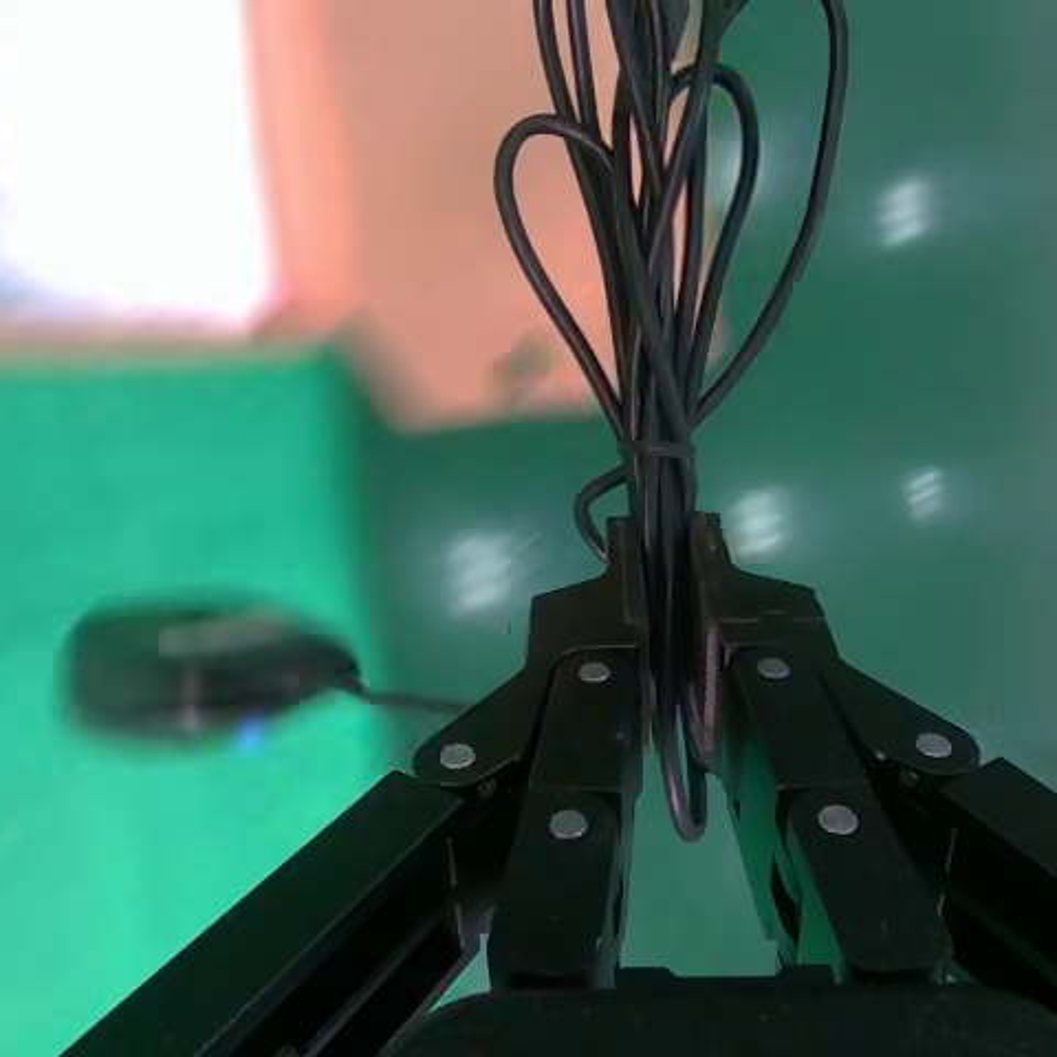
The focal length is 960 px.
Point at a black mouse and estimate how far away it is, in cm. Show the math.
Location: (194, 670)
Opposite edges: (256, 600), (263, 721)
Span in pixels = √((263 − 256)² + (721 − 600)²) = 121 px
Physical span ≈ 5.3 cm
Distance = focal length × physical span / span in pixels = 960 × 5.3 / 121 = 42.0 cm
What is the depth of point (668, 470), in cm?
14.4
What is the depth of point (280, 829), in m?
0.429
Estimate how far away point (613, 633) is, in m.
0.126
